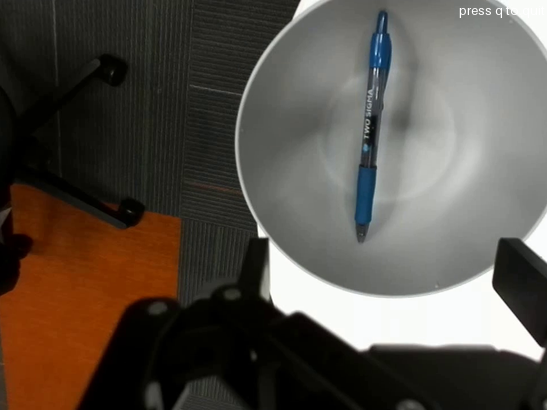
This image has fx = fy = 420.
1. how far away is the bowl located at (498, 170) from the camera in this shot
That's 24.4 cm.
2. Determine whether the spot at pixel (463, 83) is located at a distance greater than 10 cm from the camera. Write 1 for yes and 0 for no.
1
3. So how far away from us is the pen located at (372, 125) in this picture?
About 25.5 cm.
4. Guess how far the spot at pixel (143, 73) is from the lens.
Estimated at 103.4 cm.
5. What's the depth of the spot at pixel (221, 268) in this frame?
The camera is 116.6 cm from the spot at pixel (221, 268).
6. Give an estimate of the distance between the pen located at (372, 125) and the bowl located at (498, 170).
I get 8.1 cm.
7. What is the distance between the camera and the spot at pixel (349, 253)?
That's 26.9 cm.
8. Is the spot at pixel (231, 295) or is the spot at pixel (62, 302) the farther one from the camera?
Probably the spot at pixel (62, 302).
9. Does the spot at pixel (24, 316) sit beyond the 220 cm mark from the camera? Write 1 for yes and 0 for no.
0
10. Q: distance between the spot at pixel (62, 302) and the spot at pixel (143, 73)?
77.6 cm
